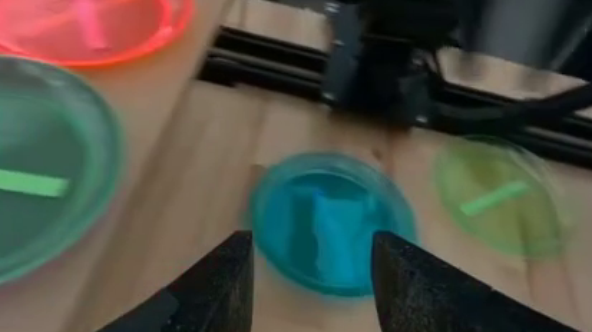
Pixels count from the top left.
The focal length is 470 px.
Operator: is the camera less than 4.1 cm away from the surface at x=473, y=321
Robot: no
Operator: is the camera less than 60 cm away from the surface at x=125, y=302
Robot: yes
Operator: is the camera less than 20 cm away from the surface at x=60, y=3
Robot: no
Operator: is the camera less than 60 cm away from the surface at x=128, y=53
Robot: yes
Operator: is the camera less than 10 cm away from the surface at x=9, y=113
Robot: no
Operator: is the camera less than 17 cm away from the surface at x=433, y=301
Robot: yes
